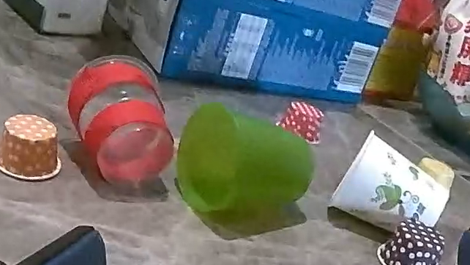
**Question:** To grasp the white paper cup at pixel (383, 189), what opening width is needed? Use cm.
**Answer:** 5.5 cm

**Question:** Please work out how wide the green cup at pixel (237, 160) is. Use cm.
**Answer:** 6.3 cm

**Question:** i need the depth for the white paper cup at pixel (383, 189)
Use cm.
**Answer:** 40.2 cm

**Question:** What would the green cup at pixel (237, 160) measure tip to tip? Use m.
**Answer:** 0.095 m

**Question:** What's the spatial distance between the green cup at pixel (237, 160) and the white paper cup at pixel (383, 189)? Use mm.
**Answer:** 123 mm

